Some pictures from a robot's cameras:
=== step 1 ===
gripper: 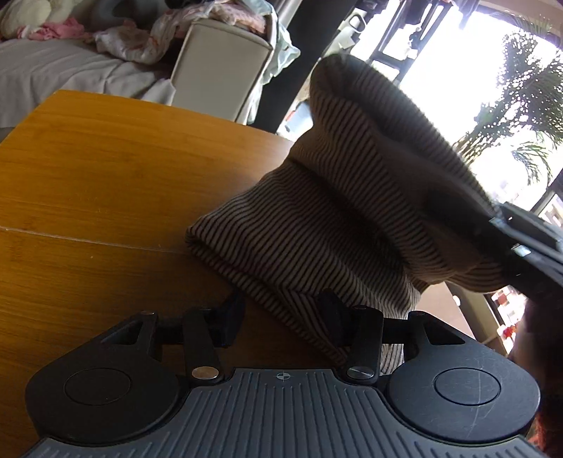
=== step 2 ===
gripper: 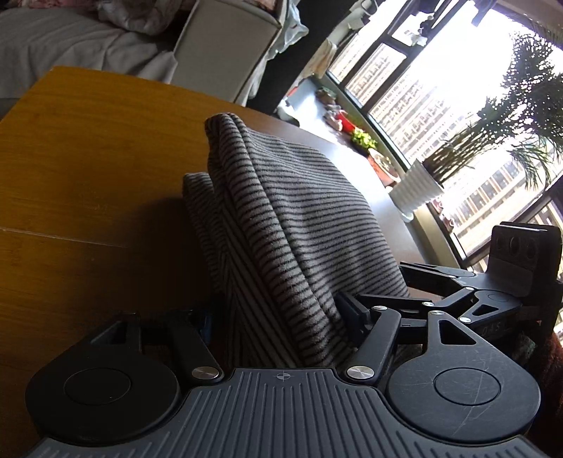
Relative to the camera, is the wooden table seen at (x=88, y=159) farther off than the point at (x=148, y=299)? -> yep
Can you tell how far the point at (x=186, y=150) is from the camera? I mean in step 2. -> The camera is 24.1 centimeters from the point at (x=186, y=150).
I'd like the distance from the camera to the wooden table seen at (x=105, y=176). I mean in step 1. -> Estimated at 18.6 centimeters.
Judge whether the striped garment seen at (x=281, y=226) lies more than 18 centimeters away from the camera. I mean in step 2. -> nope
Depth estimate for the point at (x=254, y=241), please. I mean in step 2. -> 11.7 centimeters.
